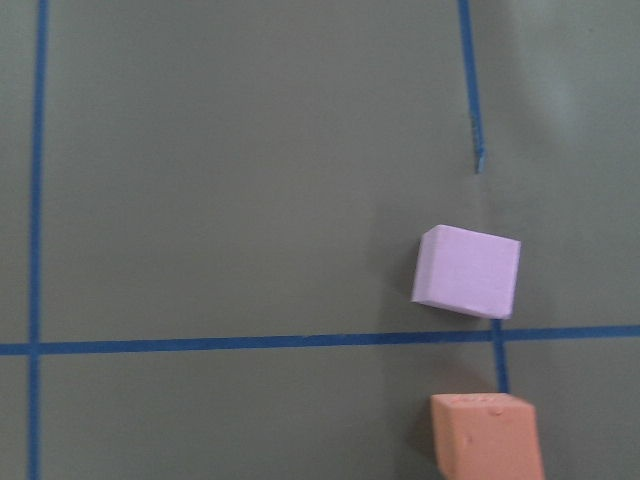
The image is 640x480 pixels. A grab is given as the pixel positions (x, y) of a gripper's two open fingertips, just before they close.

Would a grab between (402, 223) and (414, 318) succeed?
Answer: No

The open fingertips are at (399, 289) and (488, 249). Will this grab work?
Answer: No

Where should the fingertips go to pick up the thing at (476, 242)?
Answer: [[442, 322], [463, 221]]

